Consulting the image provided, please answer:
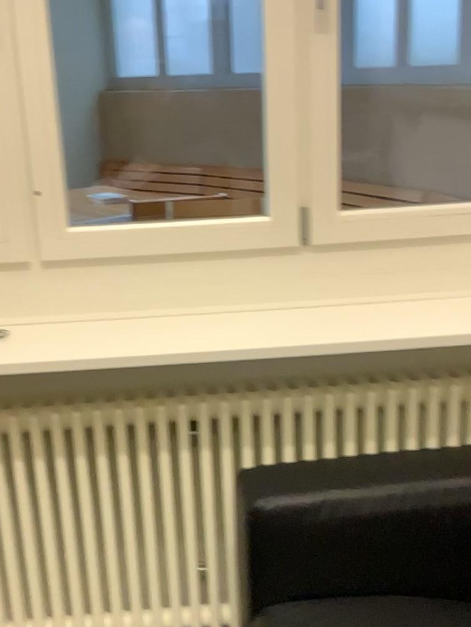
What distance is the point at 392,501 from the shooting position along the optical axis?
192cm

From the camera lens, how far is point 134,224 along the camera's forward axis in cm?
231

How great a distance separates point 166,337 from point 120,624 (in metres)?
0.70

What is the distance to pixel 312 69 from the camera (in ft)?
7.27

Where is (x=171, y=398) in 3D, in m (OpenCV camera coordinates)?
(-0.14, 0.19, 2.19)

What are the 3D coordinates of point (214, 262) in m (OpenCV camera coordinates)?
(-0.05, -0.12, 2.32)

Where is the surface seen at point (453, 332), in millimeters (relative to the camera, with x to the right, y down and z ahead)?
(444, 41, 2060)

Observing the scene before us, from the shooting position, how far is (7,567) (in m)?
2.23

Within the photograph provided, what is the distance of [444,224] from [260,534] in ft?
2.78

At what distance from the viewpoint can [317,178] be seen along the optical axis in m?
2.28

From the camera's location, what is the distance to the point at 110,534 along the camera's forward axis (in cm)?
225

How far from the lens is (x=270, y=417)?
7.23 feet

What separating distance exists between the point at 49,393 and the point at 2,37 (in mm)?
759

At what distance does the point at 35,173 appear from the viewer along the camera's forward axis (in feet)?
7.31

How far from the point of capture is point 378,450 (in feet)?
7.23
